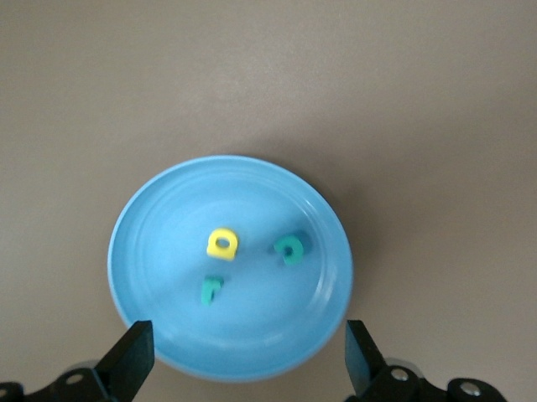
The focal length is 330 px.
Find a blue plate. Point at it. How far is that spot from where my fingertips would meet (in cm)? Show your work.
Where the fingertips would meet: at (250, 327), depth ≈ 16.4 cm
Blue plate: at (274, 311), depth ≈ 28.9 cm
Ahead = object depth - fingertip depth = 28.9 - 16.4 = 12.5 cm
Right of the fingertips ≈ 1.4 cm
Down from the fingertips ≈ 3.3 cm
Distance = √(ahead² + right² + down²) = √(12.5² + 1.4² + 3.3²) = 13.0 cm
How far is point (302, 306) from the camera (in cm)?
28.6
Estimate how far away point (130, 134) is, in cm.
26.3
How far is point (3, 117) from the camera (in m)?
0.259
